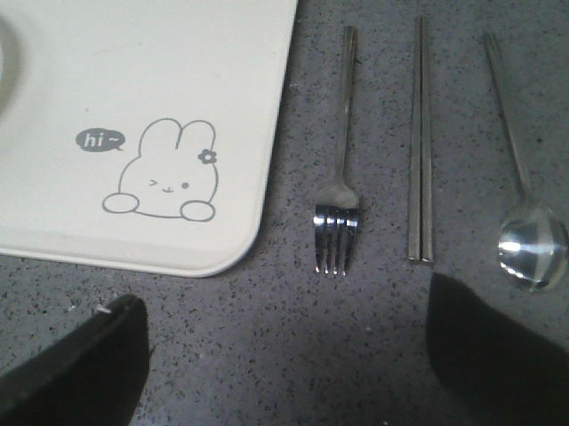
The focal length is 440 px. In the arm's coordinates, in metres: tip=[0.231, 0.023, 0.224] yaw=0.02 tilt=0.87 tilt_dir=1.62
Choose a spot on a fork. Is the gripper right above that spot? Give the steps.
Fork: at (336, 216)
Spot straight below the gripper: (301, 379)
Error right in the picture: about 0.023 m
Error up in the picture: about 0.086 m
Picture right, in the arm's axes = (cos(yaw), sin(yaw)) = (cos(0.02), sin(0.02)) = (1.000, 0.020)
Picture up, in the arm's axes = (-sin(yaw), cos(yaw)) = (-0.020, 1.000)
Move = error right * picture right + error up * picture up = 0.023 * (1.000, 0.020) + 0.086 * (-0.020, 1.000) = (0.021, 0.086) m
Target = tip + move = (0.231, 0.023) + (0.021, 0.086) = (0.252, 0.109) m
Length of the move = sqrt(0.021^2 + 0.086^2) = 0.089 m
Lined up (within 0.02 m)? 0.089 >= 0.02, so no
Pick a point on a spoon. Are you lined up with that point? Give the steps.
Spoon: at (534, 241)
Spot straight below the gripper: (301, 379)
Error right in the picture: about 0.130 m
Error up in the picture: about 0.068 m
Picture right, in the arm's axes = (cos(yaw), sin(yaw)) = (cos(0.02), sin(0.02)) = (1.000, 0.020)
Picture up, in the arm's axes = (-sin(yaw), cos(yaw)) = (-0.020, 1.000)
Move = error right * picture right + error up * picture up = 0.130 * (1.000, 0.020) + 0.068 * (-0.020, 1.000) = (0.129, 0.071) m
Target = tip + move = (0.231, 0.023) + (0.129, 0.071) = (0.360, 0.094) m
Length of the move = sqrt(0.129^2 + 0.071^2) = 0.147 m
Lined up (within 0.02 m)? 0.147 >= 0.02, so no
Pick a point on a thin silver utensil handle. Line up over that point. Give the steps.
Thin silver utensil handle: at (348, 55)
Spot straight below the gripper: (301, 379)
Error right in the picture: about 0.040 m
Error up in the picture: about 0.210 m
Picture right, in the arm's axes = (cos(yaw), sin(yaw)) = (cos(0.02), sin(0.02)) = (1.000, 0.020)
Picture up, in the arm's axes = (-sin(yaw), cos(yaw)) = (-0.020, 1.000)
Move = error right * picture right + error up * picture up = 0.040 * (1.000, 0.020) + 0.210 * (-0.020, 1.000) = (0.036, 0.211) m
Target = tip + move = (0.231, 0.023) + (0.036, 0.211) = (0.267, 0.234) m
Length of the move = sqrt(0.036^2 + 0.211^2) = 0.214 m
Already lined up (within 0.02 m)? 0.214 >= 0.02, so no
